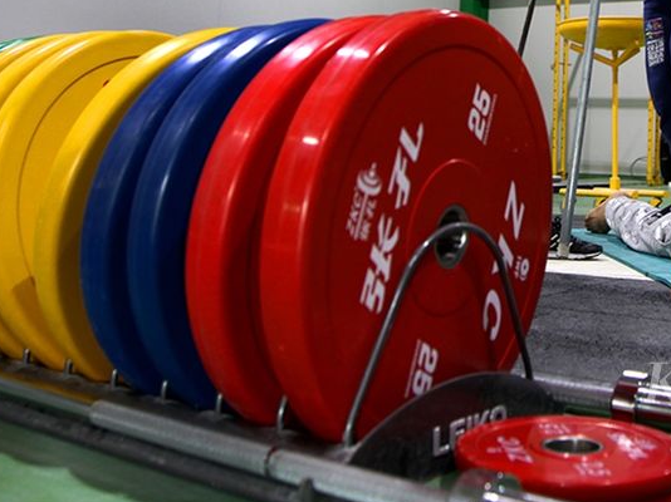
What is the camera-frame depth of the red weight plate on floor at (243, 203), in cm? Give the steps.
Opposite edges: (340, 18), (237, 414)
Physical size across the line of sight ≈ 39.3 cm
Size in the image = √((340 - 237)² + (414 - 18)²) = 409 px
Focal length ≈ 910 px
Distance = focal length · physical size / size in the image = 910 · 39.3 / 409 = 87.4 cm
